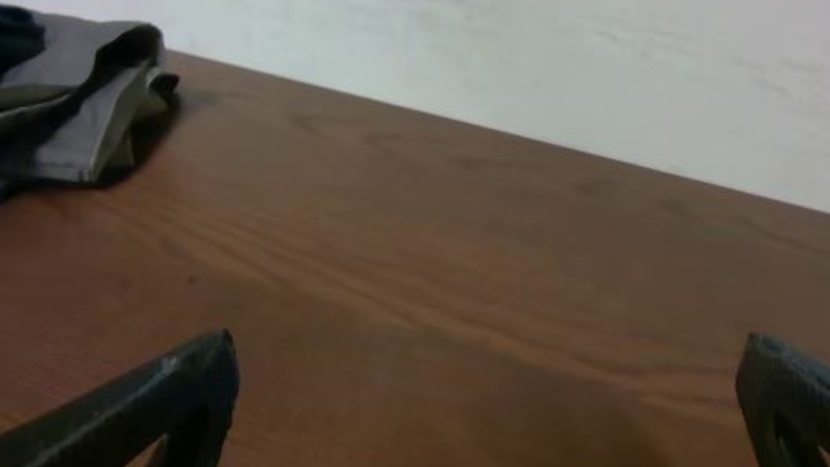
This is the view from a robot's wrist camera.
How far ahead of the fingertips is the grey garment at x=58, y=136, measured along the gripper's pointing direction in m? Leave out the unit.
0.297
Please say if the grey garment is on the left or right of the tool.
left
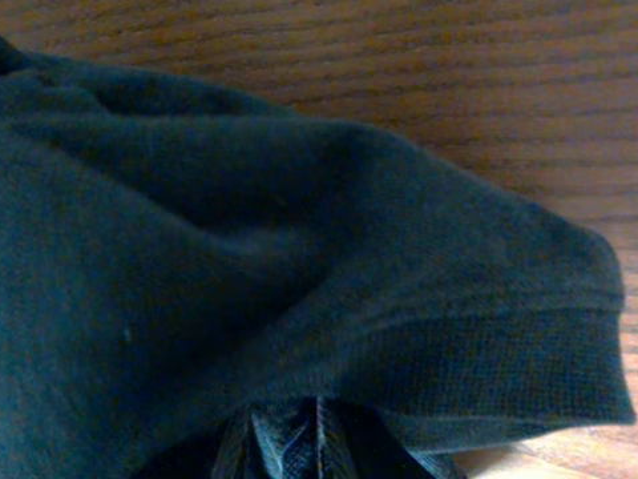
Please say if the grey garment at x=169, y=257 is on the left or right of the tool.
left
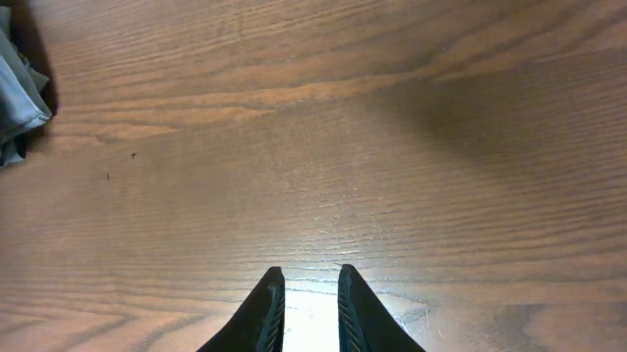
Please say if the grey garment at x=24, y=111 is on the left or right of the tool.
left
